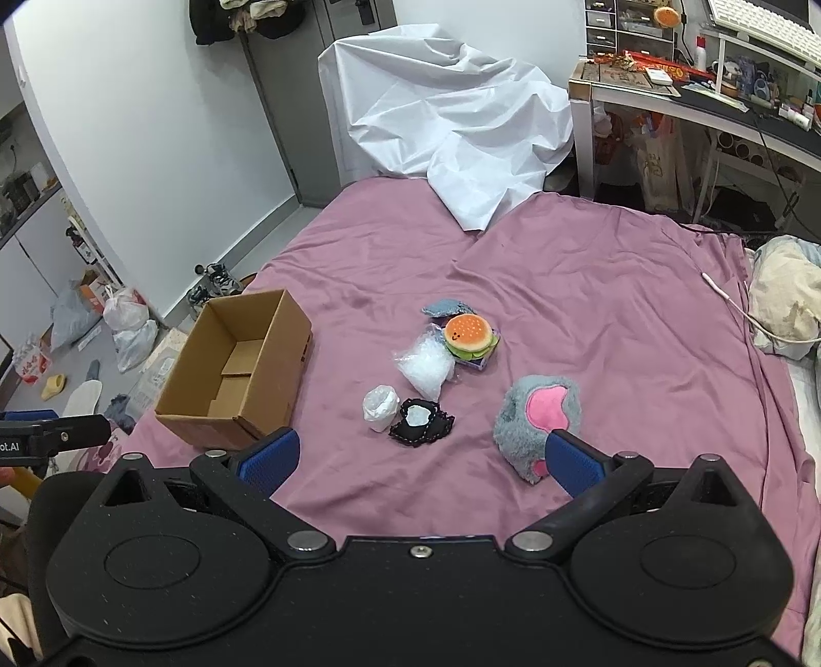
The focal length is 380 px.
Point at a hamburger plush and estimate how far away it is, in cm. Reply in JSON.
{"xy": [468, 334], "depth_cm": 40.0}
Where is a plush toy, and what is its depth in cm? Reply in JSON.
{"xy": [540, 404], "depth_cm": 31.1}
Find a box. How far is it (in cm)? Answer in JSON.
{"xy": [229, 392], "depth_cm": 48.6}
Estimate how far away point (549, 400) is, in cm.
31.3
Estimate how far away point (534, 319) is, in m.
0.46
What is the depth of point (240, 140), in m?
1.33
